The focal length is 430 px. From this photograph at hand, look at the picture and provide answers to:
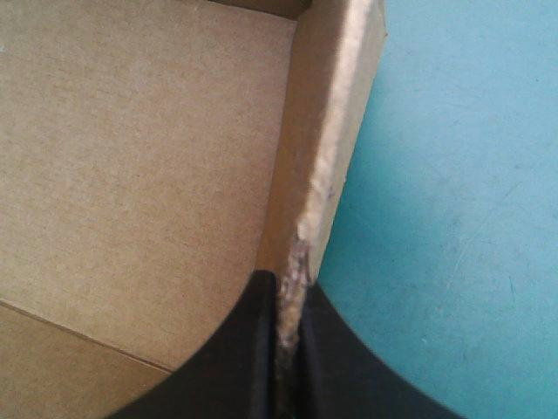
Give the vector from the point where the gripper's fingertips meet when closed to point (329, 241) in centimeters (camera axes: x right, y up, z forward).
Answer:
(2.5, 0.5, 9.9)

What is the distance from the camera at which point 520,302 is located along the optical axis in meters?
0.203

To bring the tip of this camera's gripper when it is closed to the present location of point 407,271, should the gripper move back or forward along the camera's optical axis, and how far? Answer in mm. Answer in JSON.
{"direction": "forward", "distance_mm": 91}

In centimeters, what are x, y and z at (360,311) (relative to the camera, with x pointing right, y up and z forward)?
(4.2, -6.2, 21.9)

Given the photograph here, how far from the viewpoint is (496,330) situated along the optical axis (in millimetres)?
206

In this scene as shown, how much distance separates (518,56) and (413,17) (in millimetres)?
50

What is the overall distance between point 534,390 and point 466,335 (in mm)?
39

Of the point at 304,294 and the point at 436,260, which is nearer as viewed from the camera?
the point at 304,294

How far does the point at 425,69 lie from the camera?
0.207 metres

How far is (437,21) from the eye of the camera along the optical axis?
20.5cm

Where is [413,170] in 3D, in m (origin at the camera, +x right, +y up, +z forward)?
(0.066, 0.009, 0.210)

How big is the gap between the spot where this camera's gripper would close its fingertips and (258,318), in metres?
0.032

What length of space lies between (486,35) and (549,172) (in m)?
0.069

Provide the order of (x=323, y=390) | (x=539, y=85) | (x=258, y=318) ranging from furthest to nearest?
(x=539, y=85) > (x=258, y=318) > (x=323, y=390)

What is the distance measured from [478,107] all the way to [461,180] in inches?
1.36

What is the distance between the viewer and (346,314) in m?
0.221

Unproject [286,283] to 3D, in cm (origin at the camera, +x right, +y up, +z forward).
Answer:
(0.2, -2.2, 10.3)

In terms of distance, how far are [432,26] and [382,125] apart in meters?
0.051

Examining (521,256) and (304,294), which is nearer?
(304,294)

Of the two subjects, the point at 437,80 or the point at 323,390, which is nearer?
the point at 323,390

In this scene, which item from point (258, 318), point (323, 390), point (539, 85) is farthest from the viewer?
point (539, 85)

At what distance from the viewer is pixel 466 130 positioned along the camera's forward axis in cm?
20.5

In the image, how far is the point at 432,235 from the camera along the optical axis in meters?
0.210

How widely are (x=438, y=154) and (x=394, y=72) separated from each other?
0.045 metres

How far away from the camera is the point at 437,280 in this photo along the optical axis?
211 millimetres

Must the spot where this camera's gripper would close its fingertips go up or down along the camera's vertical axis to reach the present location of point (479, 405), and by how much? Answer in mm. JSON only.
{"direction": "down", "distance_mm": 72}

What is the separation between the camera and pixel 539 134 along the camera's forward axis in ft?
0.650
